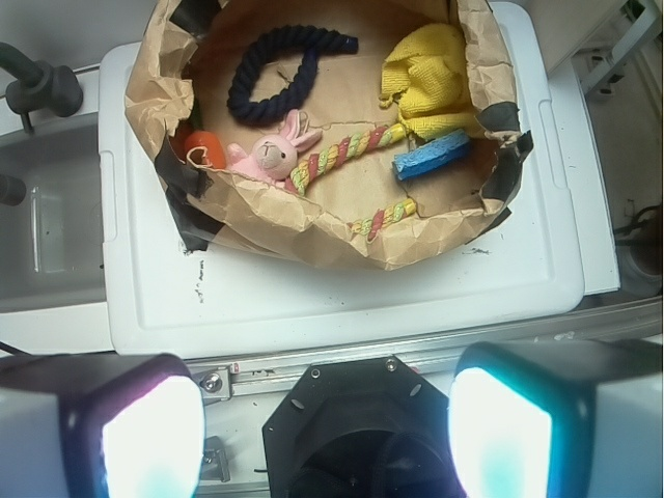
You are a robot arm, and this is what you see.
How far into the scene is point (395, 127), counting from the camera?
28.3 centimeters
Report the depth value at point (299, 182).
27.5 centimeters
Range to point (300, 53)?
29.4 centimeters
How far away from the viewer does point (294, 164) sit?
27.1 centimeters
